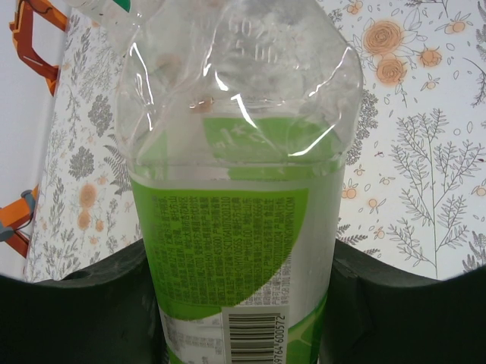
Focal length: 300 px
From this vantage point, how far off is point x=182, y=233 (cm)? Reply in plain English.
7 cm, roughly.
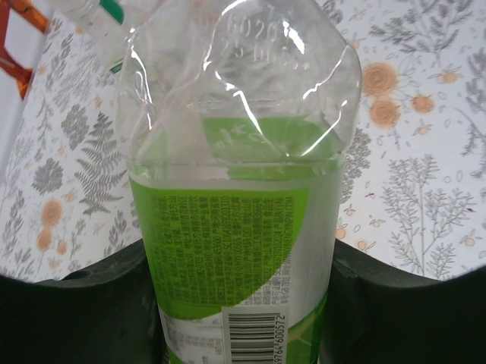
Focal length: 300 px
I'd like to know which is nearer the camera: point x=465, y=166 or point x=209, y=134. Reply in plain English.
Point x=209, y=134 is closer to the camera.
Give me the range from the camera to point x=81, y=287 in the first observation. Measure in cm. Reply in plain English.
6 cm from the camera.
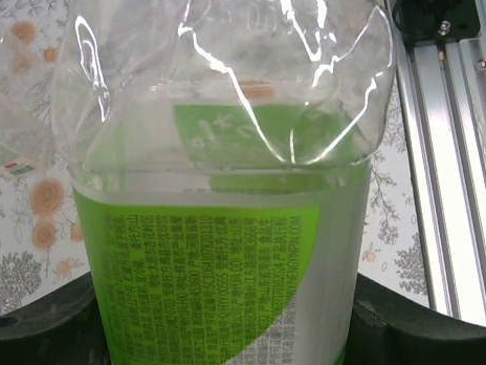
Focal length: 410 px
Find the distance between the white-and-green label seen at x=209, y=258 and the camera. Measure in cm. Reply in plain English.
6 cm from the camera.
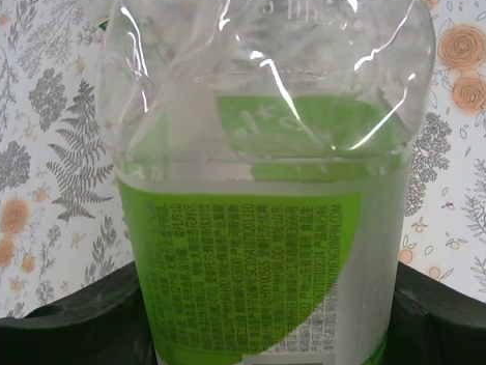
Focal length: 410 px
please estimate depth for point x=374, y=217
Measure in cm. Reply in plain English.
6 cm.
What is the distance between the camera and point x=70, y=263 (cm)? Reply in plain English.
Depth: 43 cm.
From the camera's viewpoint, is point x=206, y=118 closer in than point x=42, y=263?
yep
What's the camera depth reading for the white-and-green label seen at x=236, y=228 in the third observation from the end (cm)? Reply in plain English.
Roughly 6 cm.
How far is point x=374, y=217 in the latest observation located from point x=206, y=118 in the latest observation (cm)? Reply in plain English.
3 cm
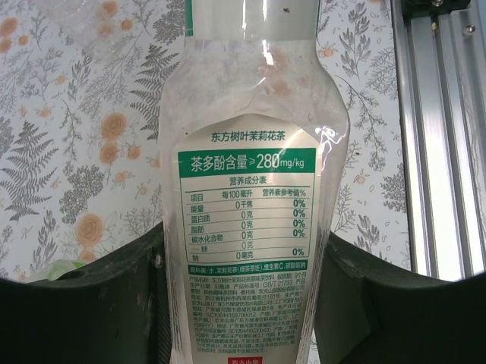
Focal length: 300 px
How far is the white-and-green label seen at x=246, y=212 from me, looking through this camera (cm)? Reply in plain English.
Close to 9 cm.
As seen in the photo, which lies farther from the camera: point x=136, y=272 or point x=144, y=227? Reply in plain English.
That would be point x=144, y=227.
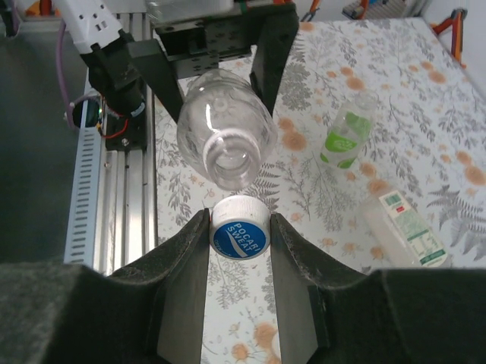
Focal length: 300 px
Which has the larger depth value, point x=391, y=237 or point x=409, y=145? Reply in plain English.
Point x=409, y=145 is further away.
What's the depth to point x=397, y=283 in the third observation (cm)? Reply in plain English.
The depth is 37 cm.
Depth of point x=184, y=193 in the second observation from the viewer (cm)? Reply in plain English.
Close to 6 cm.
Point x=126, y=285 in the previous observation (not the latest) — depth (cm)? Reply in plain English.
Somewhere near 7 cm.
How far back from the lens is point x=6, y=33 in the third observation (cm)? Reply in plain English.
42 cm from the camera.
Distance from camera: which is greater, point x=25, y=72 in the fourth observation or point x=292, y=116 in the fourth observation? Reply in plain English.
Point x=25, y=72 in the fourth observation.
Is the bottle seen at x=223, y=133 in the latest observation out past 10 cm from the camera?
yep
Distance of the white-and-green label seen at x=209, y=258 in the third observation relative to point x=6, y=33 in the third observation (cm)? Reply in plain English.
46 cm
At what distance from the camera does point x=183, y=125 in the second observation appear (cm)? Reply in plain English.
6 cm from the camera.
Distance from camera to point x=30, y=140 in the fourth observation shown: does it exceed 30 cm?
yep
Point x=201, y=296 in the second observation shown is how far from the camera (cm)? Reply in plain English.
Around 7 cm.
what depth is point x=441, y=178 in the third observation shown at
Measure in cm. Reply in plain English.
Approximately 39 cm.
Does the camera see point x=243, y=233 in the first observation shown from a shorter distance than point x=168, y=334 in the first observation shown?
yep
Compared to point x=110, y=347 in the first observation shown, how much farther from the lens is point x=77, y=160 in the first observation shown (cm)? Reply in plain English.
Close to 45 cm.
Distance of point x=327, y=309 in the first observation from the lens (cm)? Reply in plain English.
The camera is 9 cm from point x=327, y=309 in the first observation.
